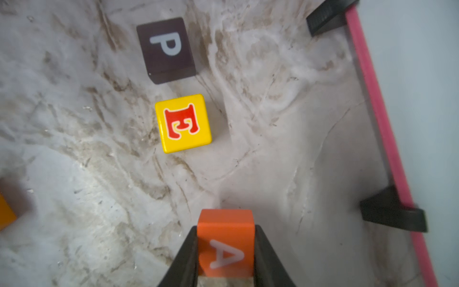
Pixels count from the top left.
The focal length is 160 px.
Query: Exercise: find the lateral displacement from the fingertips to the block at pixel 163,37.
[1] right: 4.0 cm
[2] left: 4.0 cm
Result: [2] left: 4.0 cm
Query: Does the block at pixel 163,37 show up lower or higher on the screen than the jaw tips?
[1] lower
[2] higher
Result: [2] higher
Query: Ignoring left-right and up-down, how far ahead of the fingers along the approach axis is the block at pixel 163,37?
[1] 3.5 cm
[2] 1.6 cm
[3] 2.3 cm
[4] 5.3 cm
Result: [4] 5.3 cm
